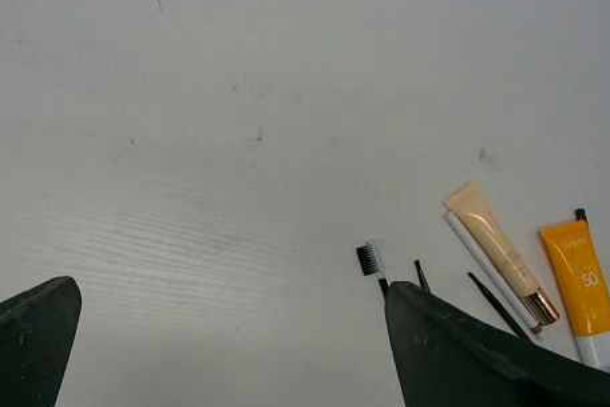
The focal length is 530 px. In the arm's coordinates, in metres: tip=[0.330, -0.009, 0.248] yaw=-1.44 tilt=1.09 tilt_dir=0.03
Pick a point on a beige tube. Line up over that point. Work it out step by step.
Beige tube: at (466, 202)
Where the gripper would land: (183, 316)
Offset right in the picture ~ 0.222 m
Offset up in the picture ~ 0.090 m
Picture right, in the arm's axes = (cos(yaw), sin(yaw)) = (cos(-1.44), sin(-1.44)) = (0.130, -0.991)
Picture up, in the arm's axes = (-sin(yaw), cos(yaw)) = (0.991, 0.130)
Move = offset right * picture right + offset up * picture up = 0.222 * (0.130, -0.991) + 0.090 * (0.991, 0.130) = (0.118, -0.208) m
New position = tip + move = (0.330, -0.009) + (0.118, -0.208) = (0.448, -0.217) m
Length of the move = sqrt(0.118**2 + (-0.208)**2) = 0.239 m
Lined up before moving (within 0.02 m)? 0.239 >= 0.02, so no
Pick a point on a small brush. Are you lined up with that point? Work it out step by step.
Small brush: at (368, 256)
Where the gripper would land: (183, 316)
Offset right in the picture ~ 0.139 m
Offset up in the picture ~ 0.045 m
Picture right, in the arm's axes = (cos(yaw), sin(yaw)) = (cos(-1.44), sin(-1.44)) = (0.130, -0.991)
Picture up, in the arm's axes = (-sin(yaw), cos(yaw)) = (0.991, 0.130)
Move = offset right * picture right + offset up * picture up = 0.139 * (0.130, -0.991) + 0.045 * (0.991, 0.130) = (0.063, -0.132) m
New position = tip + move = (0.330, -0.009) + (0.063, -0.132) = (0.393, -0.141) m
Length of the move = sqrt(0.063**2 + (-0.132)**2) = 0.146 m
Lined up (within 0.02 m)? 0.146 >= 0.02, so no
